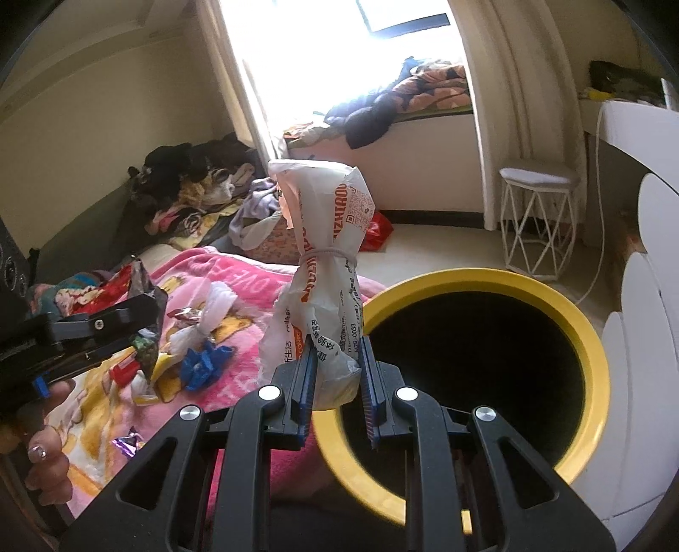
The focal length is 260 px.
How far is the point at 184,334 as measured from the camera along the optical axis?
332 mm

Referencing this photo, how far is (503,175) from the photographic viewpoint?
782mm

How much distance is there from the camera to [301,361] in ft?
0.318

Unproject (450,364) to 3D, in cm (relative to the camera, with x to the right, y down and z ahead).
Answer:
(14.7, 11.1, 30.5)

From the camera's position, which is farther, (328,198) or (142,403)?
(142,403)

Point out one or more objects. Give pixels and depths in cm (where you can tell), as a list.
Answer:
- blanket [238,382]: 27.7 cm
- white wire stool [537,221]
- yellow bin [590,340]
- tied white plastic bag [323,255]: 13.7 cm

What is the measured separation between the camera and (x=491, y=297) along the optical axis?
0.260m

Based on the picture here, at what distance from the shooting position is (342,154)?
60.66 inches

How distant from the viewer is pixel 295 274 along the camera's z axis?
0.138 meters

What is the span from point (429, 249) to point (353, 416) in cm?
121.6

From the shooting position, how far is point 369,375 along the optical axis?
0.089 m

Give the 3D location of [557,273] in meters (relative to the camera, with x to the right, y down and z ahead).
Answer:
(0.896, -0.022, 0.781)

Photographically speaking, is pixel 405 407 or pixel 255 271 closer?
pixel 405 407

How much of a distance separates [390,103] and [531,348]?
1.343 m

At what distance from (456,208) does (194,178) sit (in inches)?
66.12

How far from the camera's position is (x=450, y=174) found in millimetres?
1228

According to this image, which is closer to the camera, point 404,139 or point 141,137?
point 404,139

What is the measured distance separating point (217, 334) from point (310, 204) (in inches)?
12.31
